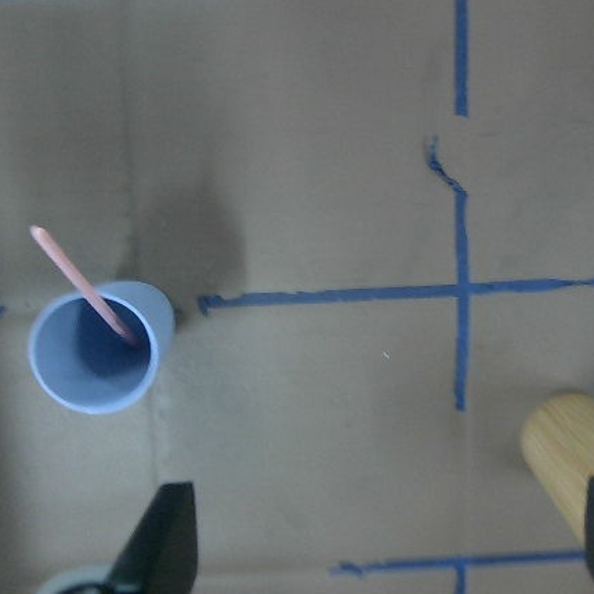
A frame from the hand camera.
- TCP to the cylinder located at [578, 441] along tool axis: 28.0 centimetres.
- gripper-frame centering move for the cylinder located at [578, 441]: 15.4 centimetres right / 9.4 centimetres down.
